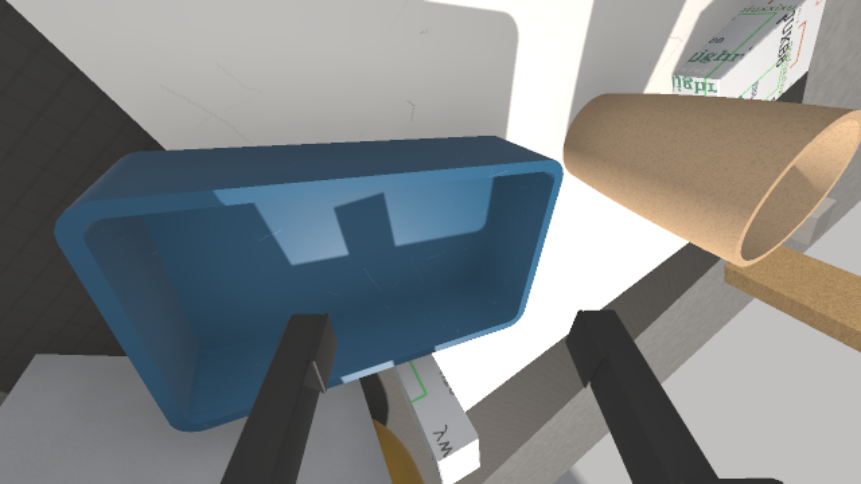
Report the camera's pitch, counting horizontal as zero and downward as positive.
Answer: approx. 50°
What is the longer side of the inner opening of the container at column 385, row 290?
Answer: approx. 16.6 centimeters
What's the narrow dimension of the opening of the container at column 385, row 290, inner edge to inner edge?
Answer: approx. 9.4 centimeters
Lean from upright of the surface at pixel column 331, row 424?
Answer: approx. 0°
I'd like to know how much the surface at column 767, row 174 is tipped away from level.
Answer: approx. 90°
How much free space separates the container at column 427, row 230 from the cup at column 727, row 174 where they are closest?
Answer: approx. 4.1 centimeters
